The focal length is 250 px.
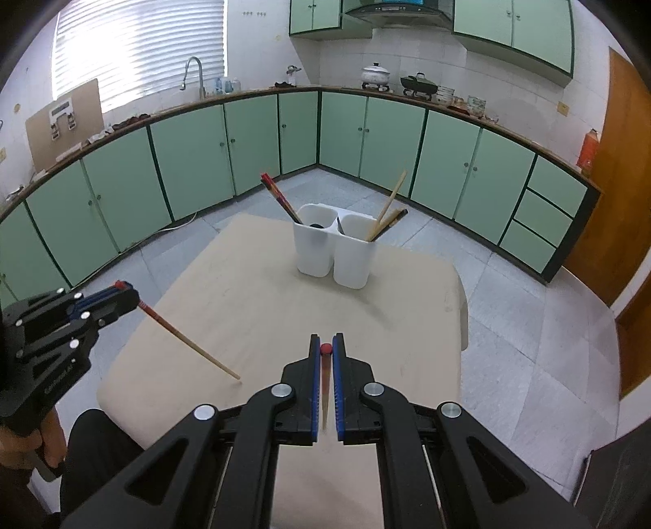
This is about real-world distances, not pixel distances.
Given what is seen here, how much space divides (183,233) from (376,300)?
1.43 m

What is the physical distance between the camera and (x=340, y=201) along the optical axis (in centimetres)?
173.3

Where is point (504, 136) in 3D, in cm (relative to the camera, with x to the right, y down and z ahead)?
(101.6, -79.7, 97.5)

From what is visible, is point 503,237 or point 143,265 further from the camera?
point 503,237

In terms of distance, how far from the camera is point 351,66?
1787mm

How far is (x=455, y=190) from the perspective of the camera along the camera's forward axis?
1.41 m

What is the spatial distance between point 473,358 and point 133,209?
1955mm

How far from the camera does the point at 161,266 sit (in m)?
1.20

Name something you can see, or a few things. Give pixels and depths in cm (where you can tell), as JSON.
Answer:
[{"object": "beige table", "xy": [252, 293], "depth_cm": 45.6}, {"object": "white two-compartment holder", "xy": [334, 252], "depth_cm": 43.8}, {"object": "matching red-topped chopstick", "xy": [324, 387]}]

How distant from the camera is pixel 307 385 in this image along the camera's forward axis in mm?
83

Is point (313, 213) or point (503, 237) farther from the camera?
point (503, 237)

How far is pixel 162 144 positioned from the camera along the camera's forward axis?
1062 millimetres

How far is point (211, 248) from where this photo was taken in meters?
0.55

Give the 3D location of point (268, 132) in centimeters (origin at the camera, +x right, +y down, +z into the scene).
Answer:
(-41.3, -104.7, 156.2)

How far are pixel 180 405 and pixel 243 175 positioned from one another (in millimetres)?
1642

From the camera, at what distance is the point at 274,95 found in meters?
1.41

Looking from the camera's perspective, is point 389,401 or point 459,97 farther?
point 459,97

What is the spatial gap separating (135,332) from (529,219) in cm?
182.9
